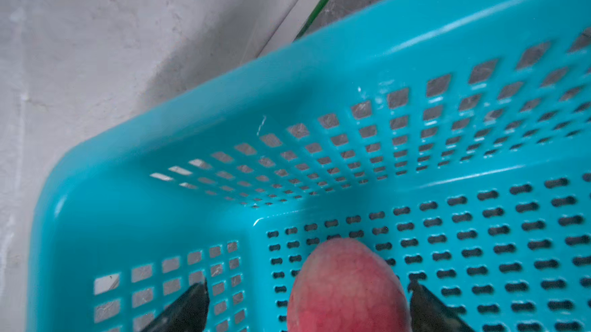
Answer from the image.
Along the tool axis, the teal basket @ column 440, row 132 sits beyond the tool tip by 23mm.
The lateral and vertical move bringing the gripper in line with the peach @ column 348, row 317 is 15mm to the right and 4mm down.
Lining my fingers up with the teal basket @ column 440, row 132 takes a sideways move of 50mm to the right.
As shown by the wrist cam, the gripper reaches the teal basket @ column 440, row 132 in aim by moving up.
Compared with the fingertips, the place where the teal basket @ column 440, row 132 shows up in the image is higher.
